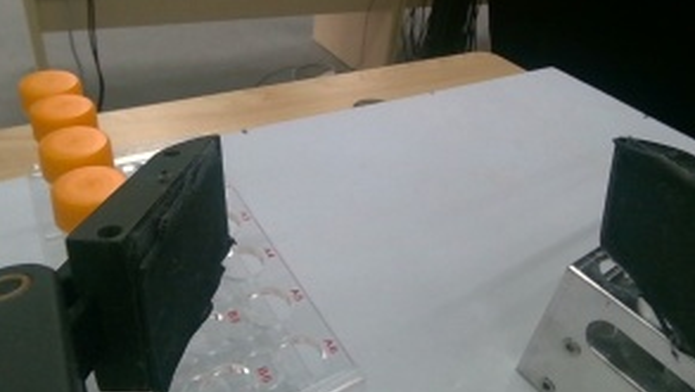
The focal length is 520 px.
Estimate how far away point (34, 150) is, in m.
0.38
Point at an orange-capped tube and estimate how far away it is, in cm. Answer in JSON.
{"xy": [65, 110], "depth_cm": 17.8}
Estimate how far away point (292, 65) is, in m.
2.15
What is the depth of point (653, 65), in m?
1.10
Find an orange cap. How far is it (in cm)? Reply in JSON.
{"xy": [88, 184], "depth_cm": 14.8}
